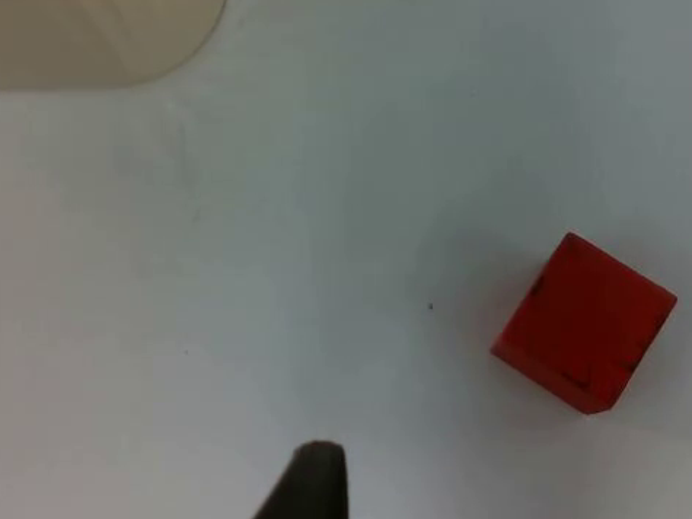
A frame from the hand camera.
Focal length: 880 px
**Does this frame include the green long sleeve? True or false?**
False

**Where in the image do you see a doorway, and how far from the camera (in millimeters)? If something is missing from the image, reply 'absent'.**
absent

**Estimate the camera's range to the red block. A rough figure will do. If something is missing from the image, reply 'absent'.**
The red block sits about 333 mm away.

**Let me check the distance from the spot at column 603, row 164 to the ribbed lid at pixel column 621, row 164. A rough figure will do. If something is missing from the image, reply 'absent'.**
absent

